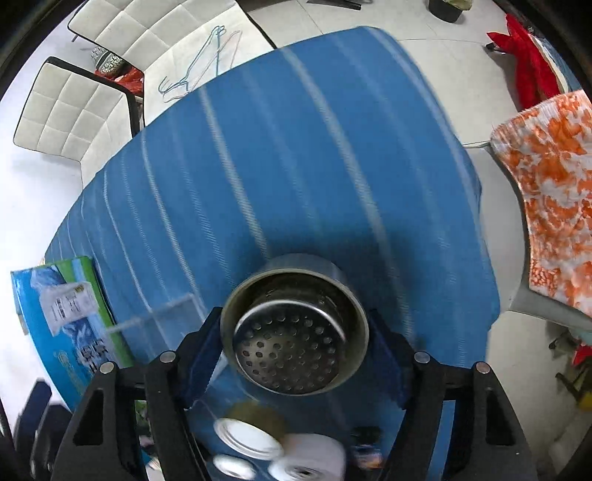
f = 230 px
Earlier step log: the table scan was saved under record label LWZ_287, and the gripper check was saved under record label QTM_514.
<question>Distance between the spot at (x=274, y=124) and the round metal strainer cup at (x=296, y=333) please
Tell me briefly.</question>
<answer>Straight line: 0.102 meters.</answer>
<question>How far does the camera sit from the spot at (x=200, y=101)? Tell me briefly.</question>
<answer>About 0.113 meters.</answer>
<question>Depth check: which is nearer the camera, the round metal strainer cup at (x=296, y=333) or the blue striped tablecloth at (x=296, y=167)? Answer in a sentence.</question>
<answer>The round metal strainer cup sits closer.</answer>
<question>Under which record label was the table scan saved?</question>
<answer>LWZ_287</answer>
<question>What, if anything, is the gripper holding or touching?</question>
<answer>The gripper is holding a round metal container with a perforated top.</answer>
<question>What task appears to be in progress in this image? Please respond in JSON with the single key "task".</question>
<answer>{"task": "handling a round metal container with a perforated top above a cloth-covered table"}</answer>
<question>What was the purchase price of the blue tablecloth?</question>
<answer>The photo cannot show its price.</answer>
